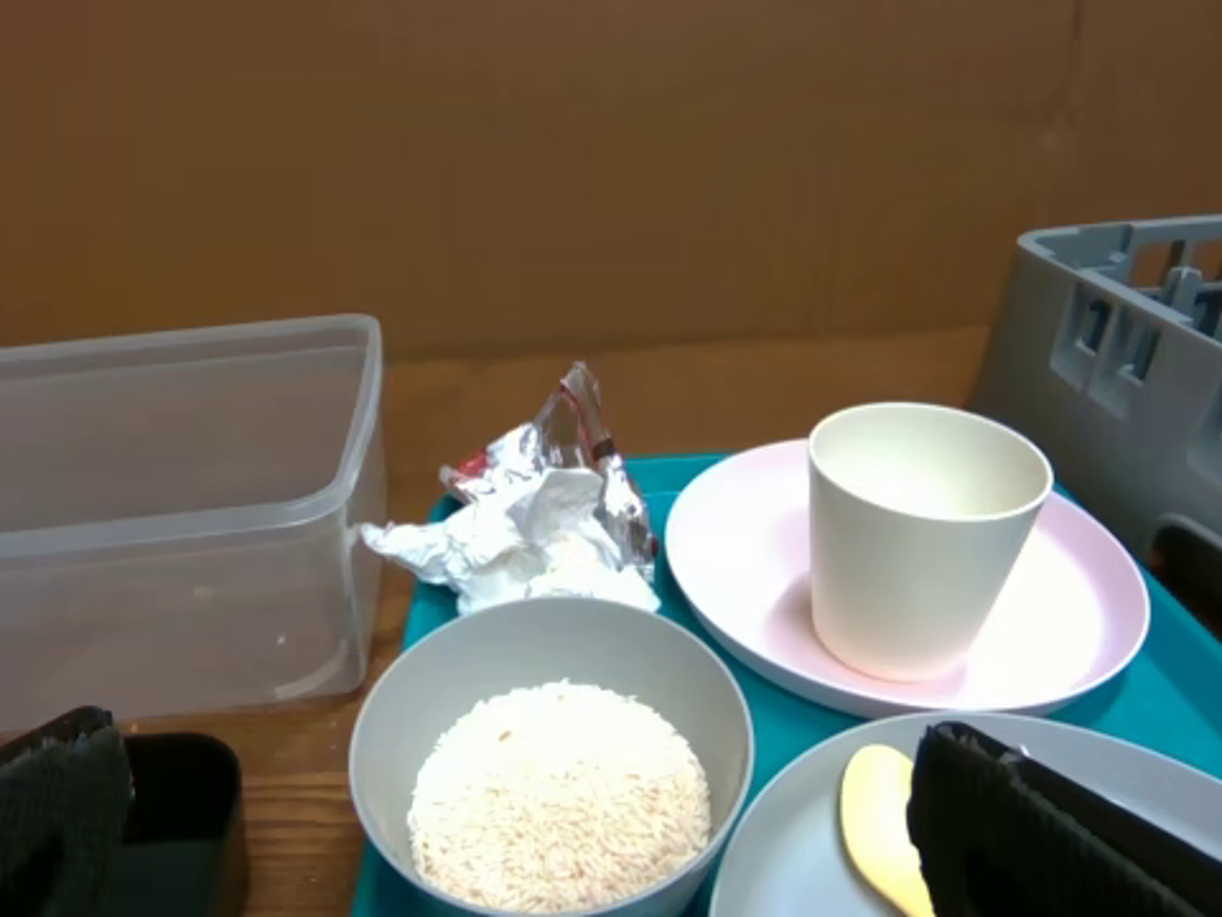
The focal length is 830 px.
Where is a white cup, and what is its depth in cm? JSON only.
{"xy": [922, 533], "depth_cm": 25.8}
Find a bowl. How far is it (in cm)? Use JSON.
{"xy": [533, 841], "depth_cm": 25.5}
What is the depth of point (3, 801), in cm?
7.3
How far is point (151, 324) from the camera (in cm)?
63.1
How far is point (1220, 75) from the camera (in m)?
0.52
